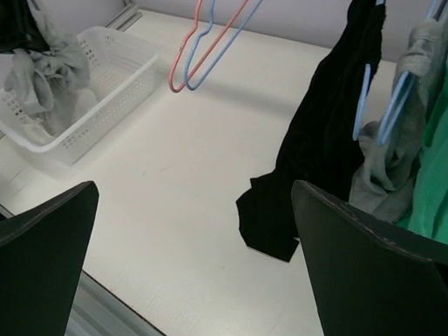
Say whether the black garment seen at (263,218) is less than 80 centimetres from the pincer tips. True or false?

true

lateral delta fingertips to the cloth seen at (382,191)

Roughly 26 centimetres to the right.

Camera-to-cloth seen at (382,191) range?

The depth is 47 centimetres.

